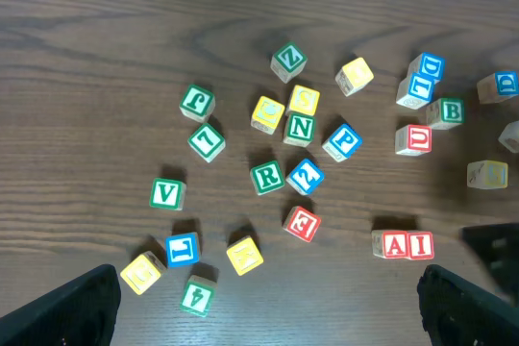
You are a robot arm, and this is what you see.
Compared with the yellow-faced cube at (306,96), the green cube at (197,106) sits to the left in the photo.
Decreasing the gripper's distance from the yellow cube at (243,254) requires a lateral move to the left.
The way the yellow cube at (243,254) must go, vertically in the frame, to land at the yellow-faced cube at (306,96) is up.
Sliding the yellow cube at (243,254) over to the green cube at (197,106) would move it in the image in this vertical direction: up.
